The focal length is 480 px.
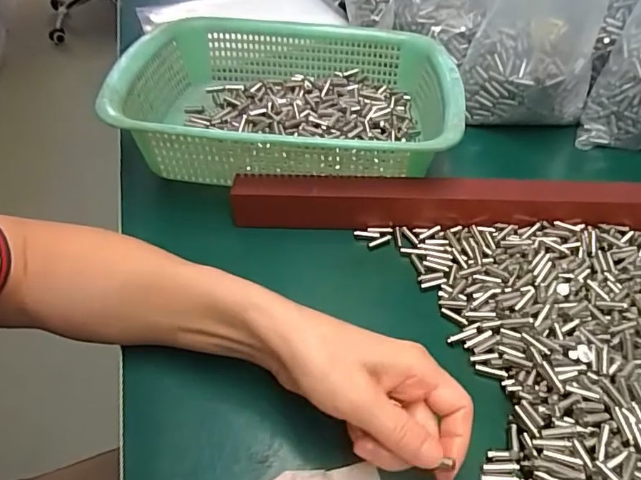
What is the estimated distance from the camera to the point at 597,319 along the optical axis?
32.3 centimetres

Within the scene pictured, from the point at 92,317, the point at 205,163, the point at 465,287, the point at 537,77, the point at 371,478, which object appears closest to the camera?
the point at 371,478

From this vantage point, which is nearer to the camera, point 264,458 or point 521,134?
point 264,458

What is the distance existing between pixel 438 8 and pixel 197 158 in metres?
0.325

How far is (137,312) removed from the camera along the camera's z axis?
1.007 ft

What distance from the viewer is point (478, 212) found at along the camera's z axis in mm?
401

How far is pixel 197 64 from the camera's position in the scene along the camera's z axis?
0.531m

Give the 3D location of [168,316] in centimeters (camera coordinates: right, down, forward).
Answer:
(-9.0, 4.6, 30.1)

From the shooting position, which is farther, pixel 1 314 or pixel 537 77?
pixel 537 77

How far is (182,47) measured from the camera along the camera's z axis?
1.697ft

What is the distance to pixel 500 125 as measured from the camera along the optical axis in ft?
1.675

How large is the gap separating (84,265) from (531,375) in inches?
11.48

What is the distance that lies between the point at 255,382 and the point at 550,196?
0.270 m

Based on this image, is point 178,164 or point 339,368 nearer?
point 339,368

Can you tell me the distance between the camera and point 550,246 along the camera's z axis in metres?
0.377

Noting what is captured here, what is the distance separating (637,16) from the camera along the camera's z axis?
451 millimetres

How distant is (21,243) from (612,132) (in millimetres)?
528

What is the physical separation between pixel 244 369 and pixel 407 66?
0.364 metres

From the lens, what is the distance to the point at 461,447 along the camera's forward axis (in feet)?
0.801

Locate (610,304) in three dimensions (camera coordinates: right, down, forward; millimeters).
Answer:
(206, 46, 327)

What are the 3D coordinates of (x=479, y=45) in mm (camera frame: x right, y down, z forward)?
(163, -199, 478)

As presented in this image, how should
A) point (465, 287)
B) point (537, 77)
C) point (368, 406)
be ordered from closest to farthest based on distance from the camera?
point (368, 406) < point (465, 287) < point (537, 77)

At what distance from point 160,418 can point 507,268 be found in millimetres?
261
